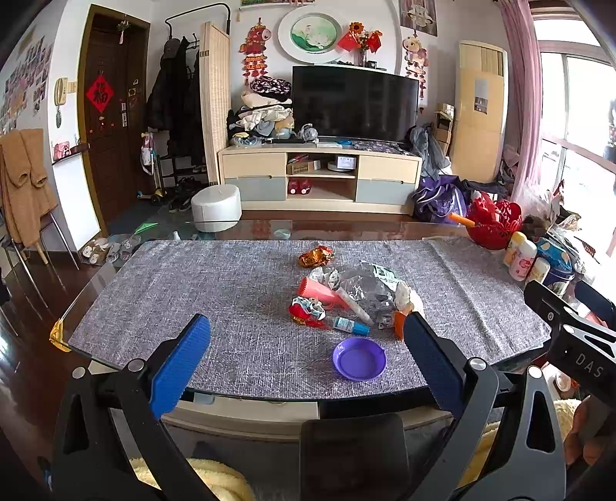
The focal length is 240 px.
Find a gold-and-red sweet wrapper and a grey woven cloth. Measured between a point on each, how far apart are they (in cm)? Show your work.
Gold-and-red sweet wrapper: pixel (316, 256), depth: about 48.5 cm
Grey woven cloth: pixel (193, 285), depth: about 44.3 cm
Gap in the image plane: about 26.0 cm
Depth gap = 48.5 - 44.3 = 4.2 cm
Total distance = sqrt(gap in the image plane^2 + depth gap^2) = sqrt(26.0^2 + 4.2^2) = 26.3 cm
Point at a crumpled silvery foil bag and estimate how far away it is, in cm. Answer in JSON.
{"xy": [368, 287], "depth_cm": 37.4}
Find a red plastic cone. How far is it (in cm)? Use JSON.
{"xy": [318, 289], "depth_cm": 37.9}
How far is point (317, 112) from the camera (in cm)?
170.9
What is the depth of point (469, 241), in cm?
58.4
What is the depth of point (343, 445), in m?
0.31
